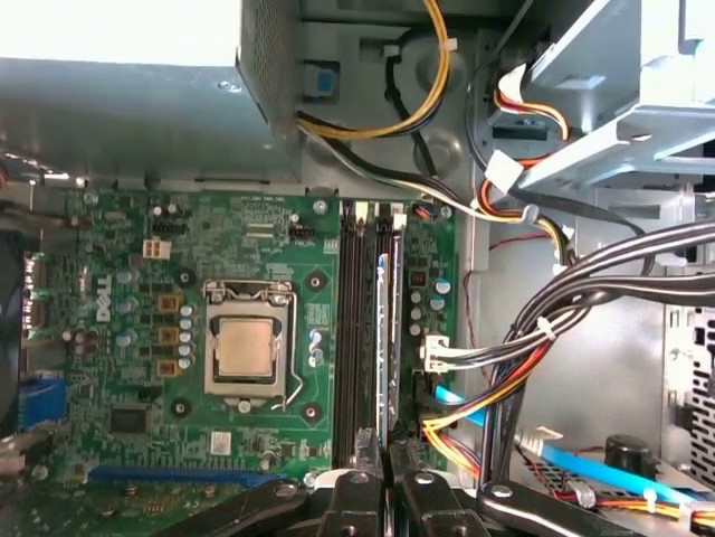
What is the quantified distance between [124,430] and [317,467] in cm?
11.4

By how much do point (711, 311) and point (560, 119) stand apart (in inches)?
6.62

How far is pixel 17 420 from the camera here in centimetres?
20.2

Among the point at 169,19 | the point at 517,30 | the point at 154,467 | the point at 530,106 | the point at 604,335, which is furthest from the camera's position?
the point at 604,335

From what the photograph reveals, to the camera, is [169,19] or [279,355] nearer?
[169,19]

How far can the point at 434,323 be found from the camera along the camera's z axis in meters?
0.26

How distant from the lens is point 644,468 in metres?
0.24

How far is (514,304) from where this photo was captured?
27.7 cm

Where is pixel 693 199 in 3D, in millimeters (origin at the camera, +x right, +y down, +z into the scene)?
(170, -38, 221)

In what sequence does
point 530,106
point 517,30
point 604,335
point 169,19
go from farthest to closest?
point 604,335, point 517,30, point 530,106, point 169,19

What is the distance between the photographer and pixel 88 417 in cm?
25.5

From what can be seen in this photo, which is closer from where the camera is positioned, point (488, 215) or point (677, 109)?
point (677, 109)

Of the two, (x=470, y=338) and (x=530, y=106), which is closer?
(x=530, y=106)

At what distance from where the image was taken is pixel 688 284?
6.56 inches

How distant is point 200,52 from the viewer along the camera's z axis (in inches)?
4.53

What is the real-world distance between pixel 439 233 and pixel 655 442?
198 mm

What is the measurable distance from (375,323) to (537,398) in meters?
0.12

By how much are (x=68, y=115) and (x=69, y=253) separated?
12.2 cm

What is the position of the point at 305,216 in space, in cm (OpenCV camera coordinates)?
(-2.9, -3.4, 25.9)

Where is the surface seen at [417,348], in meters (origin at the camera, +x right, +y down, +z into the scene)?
(0.035, 0.042, 0.251)

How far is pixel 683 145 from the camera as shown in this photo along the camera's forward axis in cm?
14.5

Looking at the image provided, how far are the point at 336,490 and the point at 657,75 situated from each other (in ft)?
0.43

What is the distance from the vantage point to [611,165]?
0.544 ft
